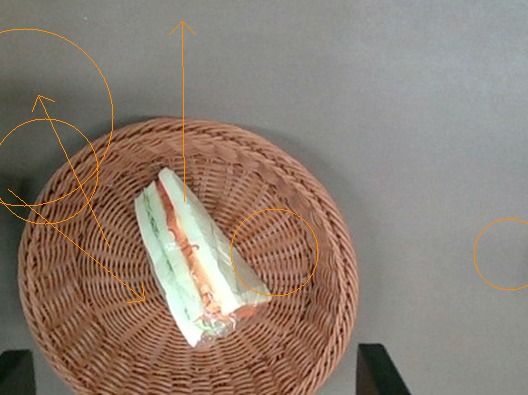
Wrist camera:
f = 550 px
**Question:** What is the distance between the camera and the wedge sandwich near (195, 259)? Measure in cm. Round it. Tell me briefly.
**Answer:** Its depth is about 42 cm.

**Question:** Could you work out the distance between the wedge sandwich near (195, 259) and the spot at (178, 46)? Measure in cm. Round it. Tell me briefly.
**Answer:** The distance is about 19 cm.

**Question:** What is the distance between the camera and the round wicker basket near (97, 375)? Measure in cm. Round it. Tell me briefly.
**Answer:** About 52 cm.

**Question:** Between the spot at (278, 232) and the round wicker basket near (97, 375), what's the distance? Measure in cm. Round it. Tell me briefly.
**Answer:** approx 21 cm

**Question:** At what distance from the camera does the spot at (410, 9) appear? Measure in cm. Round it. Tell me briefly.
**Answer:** Somewhere near 46 cm.

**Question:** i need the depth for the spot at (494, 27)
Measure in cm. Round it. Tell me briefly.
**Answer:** It's roughly 46 cm from the lens.

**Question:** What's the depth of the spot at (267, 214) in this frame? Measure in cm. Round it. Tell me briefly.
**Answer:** About 50 cm from the camera.

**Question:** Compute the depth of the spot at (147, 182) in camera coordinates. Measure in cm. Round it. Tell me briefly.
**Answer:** 49 cm.

